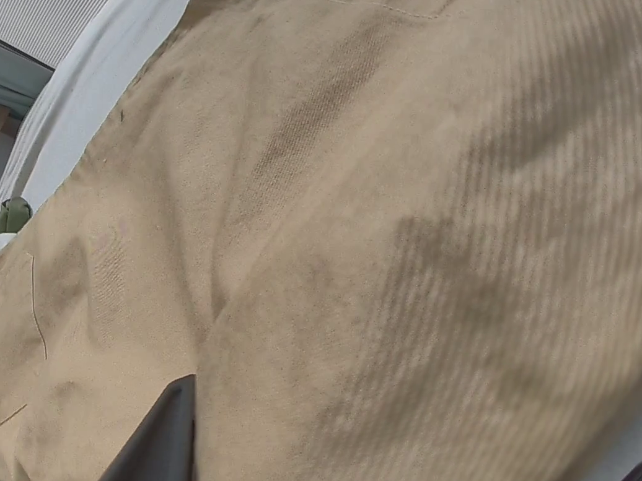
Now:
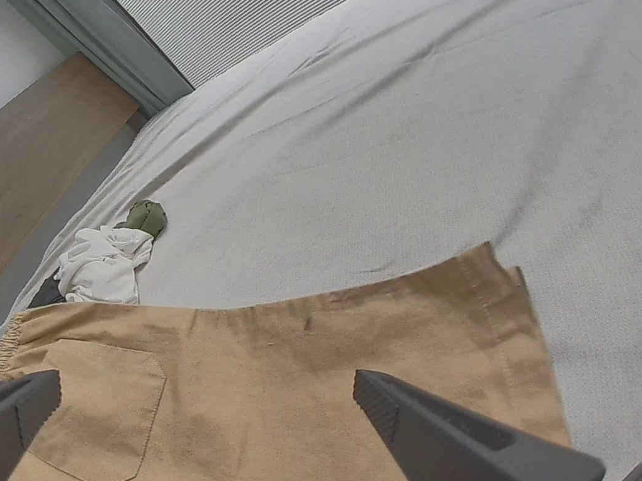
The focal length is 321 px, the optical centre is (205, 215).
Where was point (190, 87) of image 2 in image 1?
[50, 70]
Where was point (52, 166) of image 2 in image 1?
out of view
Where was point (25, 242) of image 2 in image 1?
out of view
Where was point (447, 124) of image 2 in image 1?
out of view
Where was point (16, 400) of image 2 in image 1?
on the gripper
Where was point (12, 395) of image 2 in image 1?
on the gripper
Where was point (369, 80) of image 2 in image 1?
out of view
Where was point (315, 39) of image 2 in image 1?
out of view
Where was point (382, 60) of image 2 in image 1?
out of view
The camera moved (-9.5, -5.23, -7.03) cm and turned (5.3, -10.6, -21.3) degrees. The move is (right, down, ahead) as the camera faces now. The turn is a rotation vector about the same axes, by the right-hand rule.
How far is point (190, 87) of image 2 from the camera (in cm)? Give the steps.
Same point in image 1: (50, 70)
Lens distortion: too large to triangulate
Depth by eye ≈ 132.4 cm
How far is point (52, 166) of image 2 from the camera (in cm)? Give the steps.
Same point in image 1: out of view, so can't triangulate
Depth by eye ≈ 111.0 cm
